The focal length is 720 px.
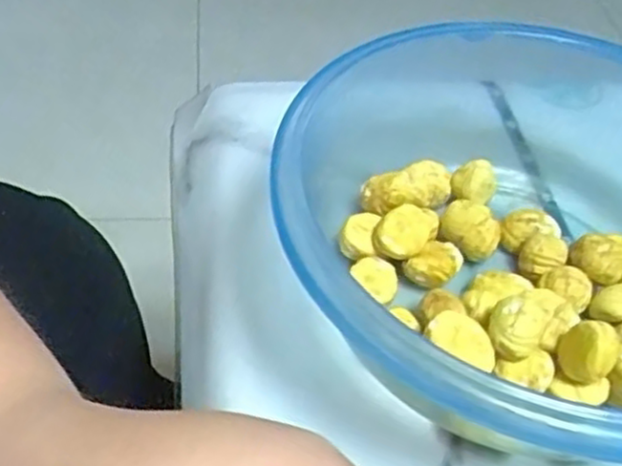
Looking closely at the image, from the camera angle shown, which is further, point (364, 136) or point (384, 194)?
point (364, 136)

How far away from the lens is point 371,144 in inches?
16.82

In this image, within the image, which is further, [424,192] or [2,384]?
[424,192]

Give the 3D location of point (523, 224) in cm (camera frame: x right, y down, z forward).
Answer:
(10.2, -0.4, 35.2)

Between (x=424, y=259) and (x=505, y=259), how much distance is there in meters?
0.05

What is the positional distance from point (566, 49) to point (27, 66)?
1.44 meters

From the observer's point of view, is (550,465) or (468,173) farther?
(468,173)

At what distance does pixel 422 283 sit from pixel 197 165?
150 mm

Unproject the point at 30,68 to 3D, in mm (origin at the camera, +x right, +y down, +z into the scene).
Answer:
(-617, -363, 1550)

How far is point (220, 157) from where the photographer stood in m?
0.40

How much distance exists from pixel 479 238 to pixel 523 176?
0.210ft

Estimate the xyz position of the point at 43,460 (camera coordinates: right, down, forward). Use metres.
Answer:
(-0.060, 0.051, 0.157)

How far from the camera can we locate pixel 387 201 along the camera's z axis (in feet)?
1.15

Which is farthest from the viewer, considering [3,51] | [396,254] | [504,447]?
[3,51]

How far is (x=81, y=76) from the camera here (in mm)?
1553

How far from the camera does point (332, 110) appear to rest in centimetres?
44.0

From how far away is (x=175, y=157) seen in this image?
0.42m

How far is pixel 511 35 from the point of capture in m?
0.36

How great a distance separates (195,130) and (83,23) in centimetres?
130.0

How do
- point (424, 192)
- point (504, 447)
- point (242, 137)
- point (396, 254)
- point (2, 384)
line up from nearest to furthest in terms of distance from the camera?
point (2, 384) → point (504, 447) → point (396, 254) → point (424, 192) → point (242, 137)

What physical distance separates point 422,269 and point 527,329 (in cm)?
5.8

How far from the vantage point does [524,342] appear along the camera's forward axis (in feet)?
0.93

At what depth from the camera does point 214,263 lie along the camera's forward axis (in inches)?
13.82
